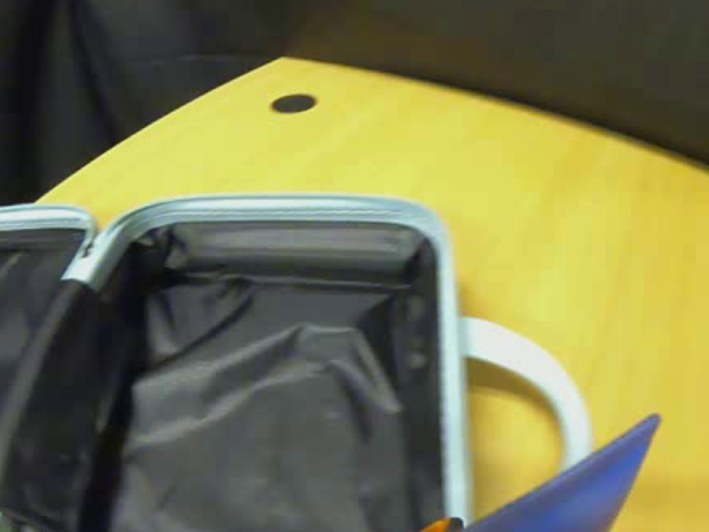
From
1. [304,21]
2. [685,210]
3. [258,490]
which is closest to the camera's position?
[258,490]

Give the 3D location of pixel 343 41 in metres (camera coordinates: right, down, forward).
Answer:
(-0.035, -0.333, 0.631)

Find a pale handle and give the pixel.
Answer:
(531, 373)

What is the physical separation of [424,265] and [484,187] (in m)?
0.18

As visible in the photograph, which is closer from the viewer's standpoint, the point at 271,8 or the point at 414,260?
the point at 414,260

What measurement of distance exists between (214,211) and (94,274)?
94 mm

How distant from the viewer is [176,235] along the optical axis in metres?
0.35

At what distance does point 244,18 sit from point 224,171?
35.2 cm

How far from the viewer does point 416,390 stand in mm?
271

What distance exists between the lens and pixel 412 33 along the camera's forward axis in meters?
0.56

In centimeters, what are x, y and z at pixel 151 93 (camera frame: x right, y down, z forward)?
(-38.8, -35.1, 85.0)

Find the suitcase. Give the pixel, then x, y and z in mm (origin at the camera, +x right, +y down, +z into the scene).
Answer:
[174, 438], at (-113, 109, 282)

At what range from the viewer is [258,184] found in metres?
0.49

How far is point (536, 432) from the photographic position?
264 mm

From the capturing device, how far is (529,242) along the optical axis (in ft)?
1.30

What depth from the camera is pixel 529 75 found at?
51.6 centimetres

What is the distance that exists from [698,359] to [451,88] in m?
0.46

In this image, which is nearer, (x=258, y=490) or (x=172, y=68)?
(x=258, y=490)

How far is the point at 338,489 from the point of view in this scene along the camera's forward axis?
250mm
